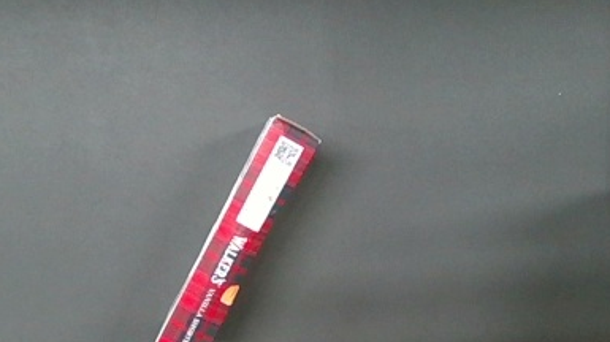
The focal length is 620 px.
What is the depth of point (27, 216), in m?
0.547
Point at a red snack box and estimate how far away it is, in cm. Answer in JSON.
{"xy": [284, 152], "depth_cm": 45.7}
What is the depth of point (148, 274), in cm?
55.7
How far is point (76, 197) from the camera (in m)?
0.544
